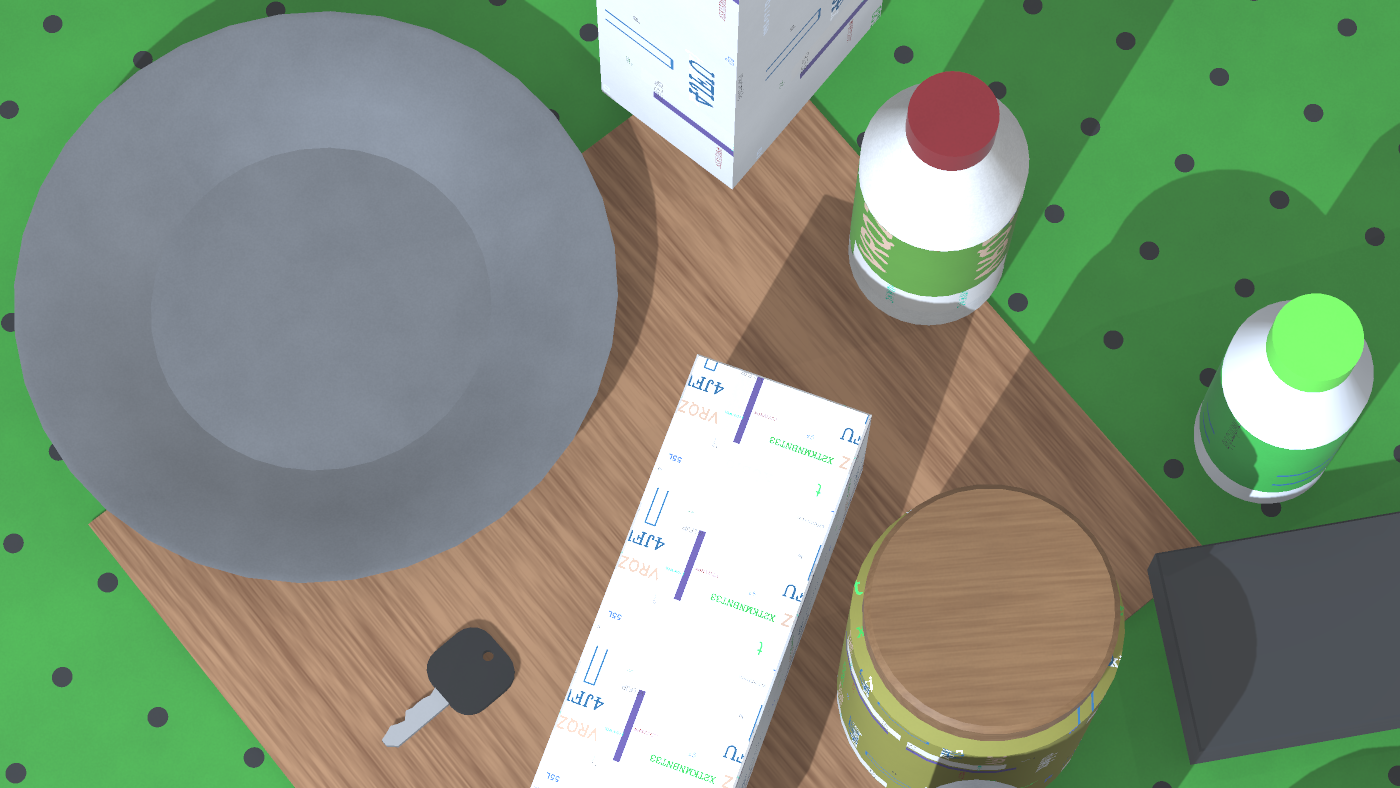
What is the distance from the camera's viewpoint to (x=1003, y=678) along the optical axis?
1.094 metres

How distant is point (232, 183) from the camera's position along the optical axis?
1.274 meters

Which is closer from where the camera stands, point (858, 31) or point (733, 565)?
point (733, 565)

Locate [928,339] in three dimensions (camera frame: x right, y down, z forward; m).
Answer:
(0.082, -0.020, 1.262)

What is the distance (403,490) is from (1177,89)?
32.1 cm

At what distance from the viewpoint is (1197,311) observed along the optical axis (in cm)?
126.8

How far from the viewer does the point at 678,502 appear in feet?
3.841

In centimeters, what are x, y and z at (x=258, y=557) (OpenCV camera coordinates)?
(-15.3, 5.7, 121.6)

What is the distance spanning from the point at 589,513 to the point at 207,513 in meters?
0.134

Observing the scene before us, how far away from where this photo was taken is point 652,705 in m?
1.150

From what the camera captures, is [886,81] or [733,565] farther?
[886,81]

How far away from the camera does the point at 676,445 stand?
1176 mm

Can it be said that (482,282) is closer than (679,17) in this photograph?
No

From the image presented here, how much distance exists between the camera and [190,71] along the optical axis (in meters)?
1.270

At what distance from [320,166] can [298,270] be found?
41 millimetres

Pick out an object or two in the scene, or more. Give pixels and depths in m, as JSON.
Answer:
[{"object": "plate", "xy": [315, 297], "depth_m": 1.261}, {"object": "jar", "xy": [978, 641], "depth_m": 1.097}]

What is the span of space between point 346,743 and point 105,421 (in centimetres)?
14.2

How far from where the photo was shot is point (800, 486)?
1172 millimetres
